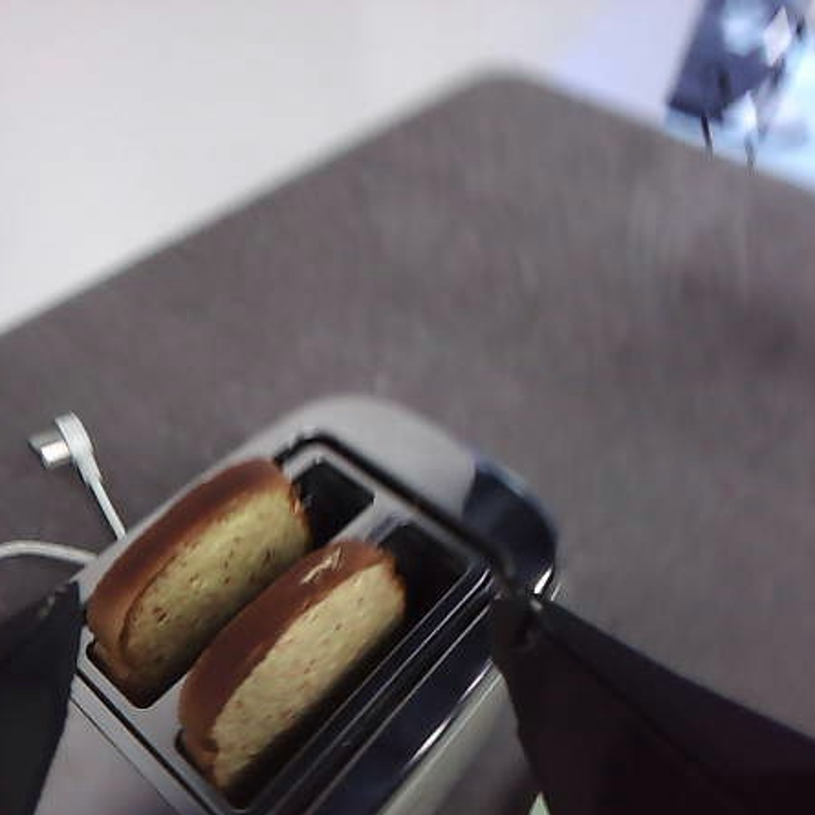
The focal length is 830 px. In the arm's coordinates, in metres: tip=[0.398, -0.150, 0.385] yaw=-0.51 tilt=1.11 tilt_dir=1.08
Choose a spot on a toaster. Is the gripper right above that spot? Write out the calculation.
Toaster: at (312, 731)
Going straight down, the gripper lands: below the picture
Offset right in the picture ≈ 0.000 m
Offset up in the picture ≈ 0.059 m
Picture right, in the arm's axes = (cos(yaw), sin(yaw)) = (cos(-0.51), sin(-0.51)) = (0.873, -0.488)
Picture up, in the arm's axes = (-sin(yaw), cos(yaw)) = (0.488, 0.873)
Move = offset right · picture right + offset up · picture up = 0.000 · (0.873, -0.488) + 0.059 · (0.488, 0.873) = (0.029, 0.052) m
New position = tip + move = (0.398, -0.150) + (0.029, 0.052) = (0.427, -0.098) m
Distance to move = √(0.029² + 0.052²) = 0.060 m
Lined up (within 0.02 m)? 0.060 ≥ 0.02, so no
